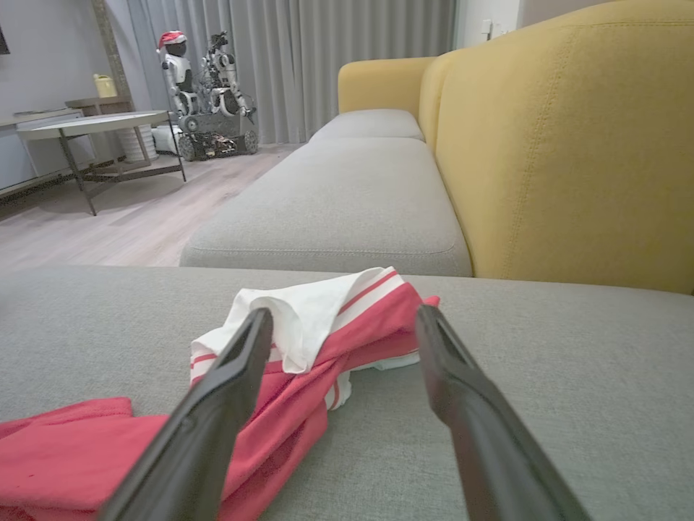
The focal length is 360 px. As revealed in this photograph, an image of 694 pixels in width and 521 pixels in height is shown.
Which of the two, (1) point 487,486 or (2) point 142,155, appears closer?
(1) point 487,486

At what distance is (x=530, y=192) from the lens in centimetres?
50.5

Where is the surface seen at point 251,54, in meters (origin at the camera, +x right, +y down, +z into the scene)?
(-0.904, -1.949, 3.497)

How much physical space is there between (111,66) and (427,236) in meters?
3.494

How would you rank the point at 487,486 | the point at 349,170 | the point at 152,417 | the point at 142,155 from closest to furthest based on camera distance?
1. the point at 487,486
2. the point at 152,417
3. the point at 349,170
4. the point at 142,155

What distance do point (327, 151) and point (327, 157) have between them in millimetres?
106

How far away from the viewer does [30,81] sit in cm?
247.1

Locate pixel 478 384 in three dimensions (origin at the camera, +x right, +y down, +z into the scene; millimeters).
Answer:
(29, 28, 78)

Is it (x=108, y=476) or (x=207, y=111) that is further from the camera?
(x=207, y=111)

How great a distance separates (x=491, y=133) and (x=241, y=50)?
3.604 m

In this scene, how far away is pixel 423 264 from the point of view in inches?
24.25

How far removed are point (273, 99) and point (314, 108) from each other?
1.352ft

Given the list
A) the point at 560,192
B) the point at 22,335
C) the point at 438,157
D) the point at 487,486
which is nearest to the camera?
the point at 487,486

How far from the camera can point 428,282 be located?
44.8 centimetres

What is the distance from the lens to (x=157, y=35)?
3.521 metres

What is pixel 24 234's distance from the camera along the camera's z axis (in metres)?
1.747

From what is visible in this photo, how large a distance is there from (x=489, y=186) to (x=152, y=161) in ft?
11.038

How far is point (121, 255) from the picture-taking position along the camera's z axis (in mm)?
1467

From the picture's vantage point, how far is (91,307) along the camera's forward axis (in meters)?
0.410

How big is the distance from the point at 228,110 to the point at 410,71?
1668 mm

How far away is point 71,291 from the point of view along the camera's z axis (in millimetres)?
454

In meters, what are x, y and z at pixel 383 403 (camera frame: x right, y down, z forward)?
(0.028, 0.109, 0.265)

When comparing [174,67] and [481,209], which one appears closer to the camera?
[481,209]
